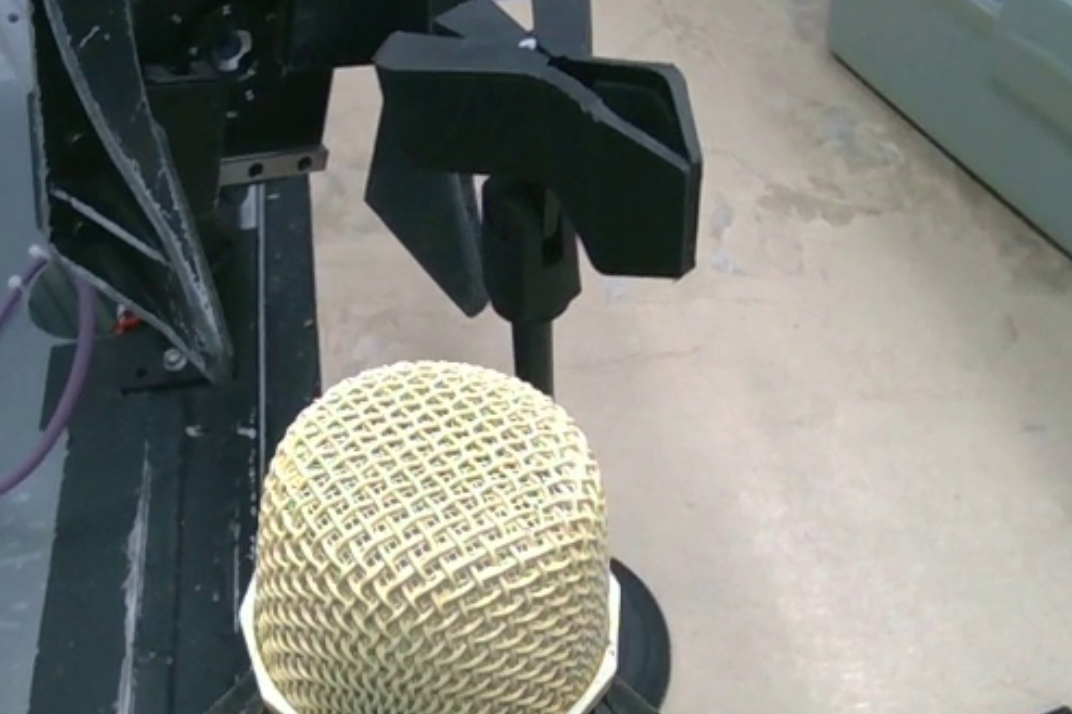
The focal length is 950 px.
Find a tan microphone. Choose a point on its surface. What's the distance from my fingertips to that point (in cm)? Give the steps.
Where the fingertips would meet: at (433, 684), depth ≈ 14.6 cm
Tan microphone: at (428, 613), depth ≈ 9.8 cm
Forward = object depth - fingertip depth = 9.8 - 14.6 = -4.8 cm
Right of the fingertips ≈ 0.0 cm
Down from the fingertips ≈ -1.9 cm
Total distance = sqrt(forward^2 + right^2 + down^2) = sqrt((-4.8)^2 + 0.0^2 + (-1.9)^2) = 5.2 cm
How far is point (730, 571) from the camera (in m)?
0.458
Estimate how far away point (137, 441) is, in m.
0.536
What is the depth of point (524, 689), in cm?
10.4
